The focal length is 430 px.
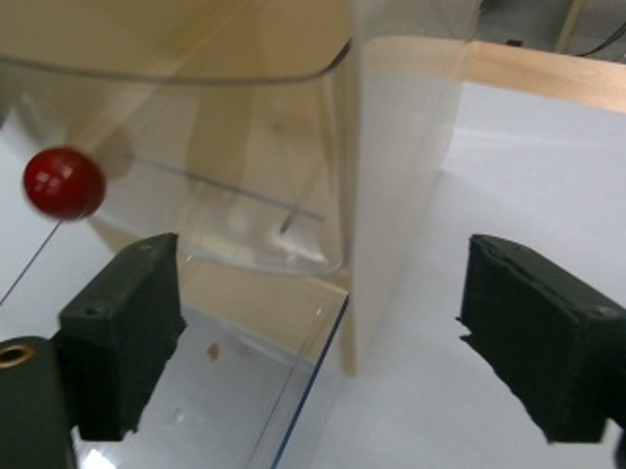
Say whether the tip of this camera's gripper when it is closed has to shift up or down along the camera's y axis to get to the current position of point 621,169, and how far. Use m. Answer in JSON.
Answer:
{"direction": "up", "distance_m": 0.045}

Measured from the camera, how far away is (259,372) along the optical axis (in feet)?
0.67

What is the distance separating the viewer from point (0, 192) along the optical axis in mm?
304

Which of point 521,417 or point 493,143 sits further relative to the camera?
point 493,143

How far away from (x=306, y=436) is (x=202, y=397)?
0.05 metres

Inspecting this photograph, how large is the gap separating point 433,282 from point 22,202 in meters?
0.28

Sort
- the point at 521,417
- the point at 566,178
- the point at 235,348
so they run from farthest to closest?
1. the point at 566,178
2. the point at 235,348
3. the point at 521,417

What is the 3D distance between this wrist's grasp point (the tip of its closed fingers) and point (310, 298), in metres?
0.12

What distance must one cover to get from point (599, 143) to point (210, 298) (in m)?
0.25

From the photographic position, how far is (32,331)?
23.0 centimetres

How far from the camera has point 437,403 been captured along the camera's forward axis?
18.9 cm

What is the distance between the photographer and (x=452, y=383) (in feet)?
0.64

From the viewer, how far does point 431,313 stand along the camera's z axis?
0.704 feet

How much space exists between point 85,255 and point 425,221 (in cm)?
20.9

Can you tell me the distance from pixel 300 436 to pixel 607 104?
32.6 cm

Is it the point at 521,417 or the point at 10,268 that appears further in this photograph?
the point at 10,268

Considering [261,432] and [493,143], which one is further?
[493,143]

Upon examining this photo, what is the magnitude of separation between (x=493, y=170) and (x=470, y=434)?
0.515 ft

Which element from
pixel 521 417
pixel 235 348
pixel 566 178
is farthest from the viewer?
pixel 566 178

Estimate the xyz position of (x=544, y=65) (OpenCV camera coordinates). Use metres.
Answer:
(0.194, -0.142, 0.368)

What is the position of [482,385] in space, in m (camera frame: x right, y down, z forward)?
(0.074, 0.067, 0.192)

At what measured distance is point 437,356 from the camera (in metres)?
0.20

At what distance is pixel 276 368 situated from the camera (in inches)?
8.07

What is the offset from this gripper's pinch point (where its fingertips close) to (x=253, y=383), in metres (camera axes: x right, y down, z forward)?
(-0.030, 0.065, 0.089)

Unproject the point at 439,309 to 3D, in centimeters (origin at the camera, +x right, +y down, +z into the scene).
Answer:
(6.2, 3.7, 21.5)

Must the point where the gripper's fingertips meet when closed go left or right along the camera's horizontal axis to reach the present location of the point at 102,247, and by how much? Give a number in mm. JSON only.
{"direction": "left", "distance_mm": 135}

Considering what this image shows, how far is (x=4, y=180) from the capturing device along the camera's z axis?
0.31 meters
